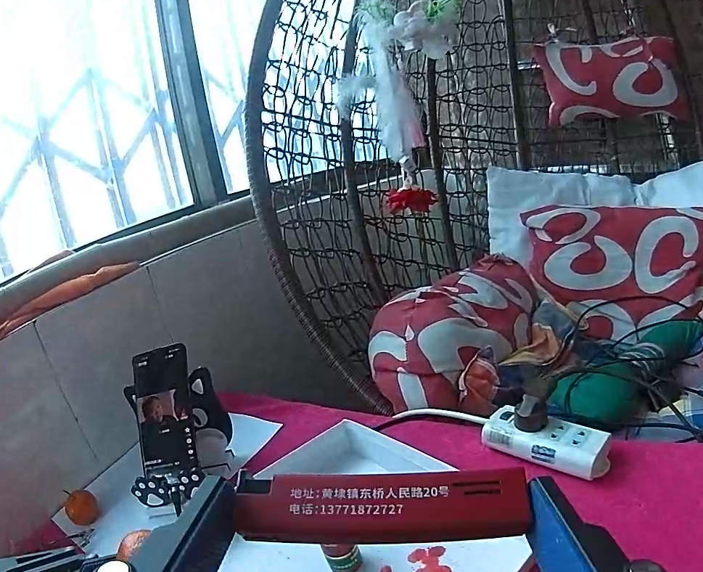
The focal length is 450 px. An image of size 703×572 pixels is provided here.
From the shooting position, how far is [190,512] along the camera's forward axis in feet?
0.291

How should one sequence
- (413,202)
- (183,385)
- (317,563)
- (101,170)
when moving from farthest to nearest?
(101,170) → (413,202) → (183,385) → (317,563)

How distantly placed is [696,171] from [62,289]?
3.628 ft

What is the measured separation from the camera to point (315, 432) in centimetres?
52.4

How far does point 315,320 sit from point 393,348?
0.112 metres

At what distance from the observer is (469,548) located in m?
0.305

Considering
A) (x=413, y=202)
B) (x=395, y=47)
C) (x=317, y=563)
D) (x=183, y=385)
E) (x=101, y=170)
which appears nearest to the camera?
(x=317, y=563)

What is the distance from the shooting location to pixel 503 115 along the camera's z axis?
2.985ft

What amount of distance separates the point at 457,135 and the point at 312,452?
2.386 ft

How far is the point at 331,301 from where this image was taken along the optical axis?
2.138 ft

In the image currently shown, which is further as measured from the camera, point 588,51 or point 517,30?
point 517,30

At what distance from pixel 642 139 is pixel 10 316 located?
3.906 feet

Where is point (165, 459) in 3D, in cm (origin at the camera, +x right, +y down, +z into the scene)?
(-20.8, 18.2, 43.3)

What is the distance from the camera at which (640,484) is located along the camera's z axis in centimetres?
31.0

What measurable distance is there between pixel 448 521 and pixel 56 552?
0.243m

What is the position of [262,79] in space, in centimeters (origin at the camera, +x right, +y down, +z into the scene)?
(-12.9, -30.2, 59.1)

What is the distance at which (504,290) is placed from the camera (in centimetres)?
68.8

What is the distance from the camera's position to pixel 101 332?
54.9 centimetres

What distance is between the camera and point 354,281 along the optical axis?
71.7 cm

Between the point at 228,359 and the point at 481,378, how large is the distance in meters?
0.427

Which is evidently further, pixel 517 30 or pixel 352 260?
pixel 517 30

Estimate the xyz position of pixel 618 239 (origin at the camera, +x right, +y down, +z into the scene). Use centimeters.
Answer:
(47.9, -10.1, 70.7)

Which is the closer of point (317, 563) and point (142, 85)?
point (317, 563)
